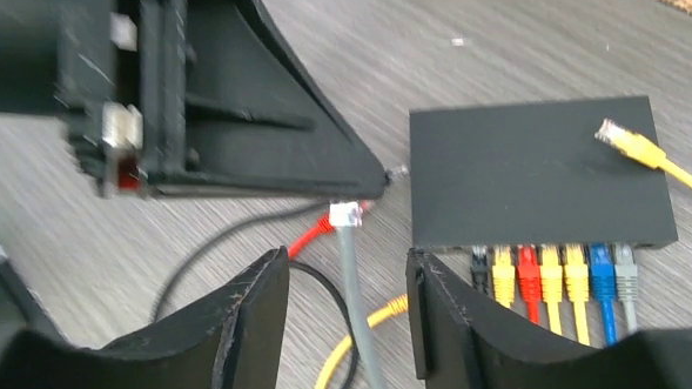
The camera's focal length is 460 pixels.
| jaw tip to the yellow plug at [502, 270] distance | 17 cm |
